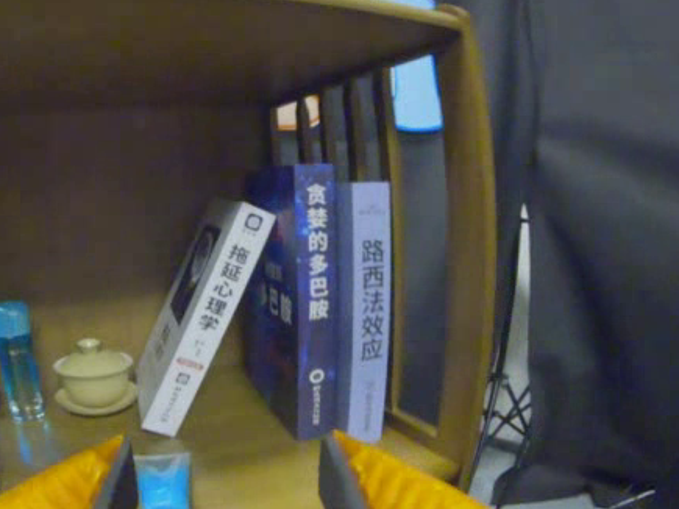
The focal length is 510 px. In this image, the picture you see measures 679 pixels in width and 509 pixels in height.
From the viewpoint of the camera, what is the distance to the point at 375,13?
0.291m

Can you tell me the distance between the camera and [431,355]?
3.062 feet

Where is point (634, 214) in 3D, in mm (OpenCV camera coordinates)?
(601, -86, 904)

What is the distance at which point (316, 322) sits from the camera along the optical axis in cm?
40.2

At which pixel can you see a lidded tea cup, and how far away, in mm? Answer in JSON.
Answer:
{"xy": [94, 378], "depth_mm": 419}

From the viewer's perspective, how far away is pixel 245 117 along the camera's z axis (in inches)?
23.35

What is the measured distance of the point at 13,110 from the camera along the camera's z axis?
16.94 inches

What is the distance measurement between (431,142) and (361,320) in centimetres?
56.5

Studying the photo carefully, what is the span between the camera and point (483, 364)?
352 millimetres

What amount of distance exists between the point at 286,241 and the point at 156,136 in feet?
0.807

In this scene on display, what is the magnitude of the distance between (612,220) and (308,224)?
80.6cm

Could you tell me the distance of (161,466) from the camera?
344 mm

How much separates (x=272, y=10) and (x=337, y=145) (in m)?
0.206

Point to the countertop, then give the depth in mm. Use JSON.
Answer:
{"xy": [252, 478], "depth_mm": 348}

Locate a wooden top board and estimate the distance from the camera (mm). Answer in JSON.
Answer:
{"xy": [35, 33], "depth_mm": 254}

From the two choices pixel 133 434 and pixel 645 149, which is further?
pixel 645 149

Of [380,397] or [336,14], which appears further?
[380,397]

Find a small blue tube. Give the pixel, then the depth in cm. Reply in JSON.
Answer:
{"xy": [163, 491], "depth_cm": 28.5}

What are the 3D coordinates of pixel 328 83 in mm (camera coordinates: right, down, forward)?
(-5, -191, 478)

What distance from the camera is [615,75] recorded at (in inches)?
35.68

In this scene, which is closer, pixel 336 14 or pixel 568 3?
pixel 336 14
